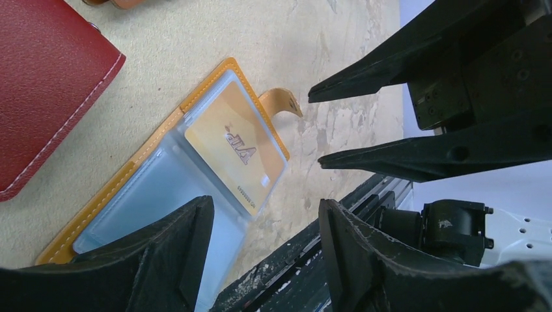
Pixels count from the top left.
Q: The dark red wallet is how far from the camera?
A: approx. 104 mm
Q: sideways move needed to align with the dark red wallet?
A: 74 mm to the left
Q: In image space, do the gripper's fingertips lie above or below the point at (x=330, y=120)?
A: below
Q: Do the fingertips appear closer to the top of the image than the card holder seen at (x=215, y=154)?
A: no
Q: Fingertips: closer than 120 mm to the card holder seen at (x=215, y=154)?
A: yes
